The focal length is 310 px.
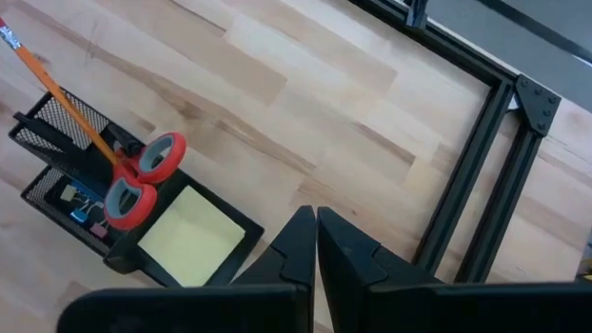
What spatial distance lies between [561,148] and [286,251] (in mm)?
486

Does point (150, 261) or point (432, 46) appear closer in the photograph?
point (150, 261)

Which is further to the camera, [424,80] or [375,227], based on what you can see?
[424,80]

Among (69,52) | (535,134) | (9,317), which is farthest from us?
(535,134)

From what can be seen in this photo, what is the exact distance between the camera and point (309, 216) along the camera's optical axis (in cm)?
9.5

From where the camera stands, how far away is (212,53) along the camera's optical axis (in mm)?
374

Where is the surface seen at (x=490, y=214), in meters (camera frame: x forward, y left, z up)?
(0.369, -0.231, -0.057)

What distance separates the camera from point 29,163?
12.78 inches

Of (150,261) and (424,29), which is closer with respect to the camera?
(150,261)

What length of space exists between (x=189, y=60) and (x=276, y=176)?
17.4 centimetres

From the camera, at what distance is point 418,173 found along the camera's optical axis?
1.238 ft

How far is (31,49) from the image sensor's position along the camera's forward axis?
0.35 metres

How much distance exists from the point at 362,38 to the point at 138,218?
0.34 meters

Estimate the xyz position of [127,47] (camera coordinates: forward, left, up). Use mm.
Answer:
(363, 201, 142)

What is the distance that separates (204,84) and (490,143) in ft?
1.16

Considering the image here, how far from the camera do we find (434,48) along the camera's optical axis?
16.06 inches

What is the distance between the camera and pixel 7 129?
32.8 centimetres

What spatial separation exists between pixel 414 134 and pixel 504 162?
0.401 feet

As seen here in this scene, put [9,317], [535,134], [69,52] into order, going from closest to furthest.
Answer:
1. [9,317]
2. [69,52]
3. [535,134]

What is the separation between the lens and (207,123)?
357 mm

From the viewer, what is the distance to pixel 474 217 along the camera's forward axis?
0.37 metres

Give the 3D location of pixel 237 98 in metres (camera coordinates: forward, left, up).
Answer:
(0.367, 0.070, 0.081)

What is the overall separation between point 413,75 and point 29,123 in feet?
1.33
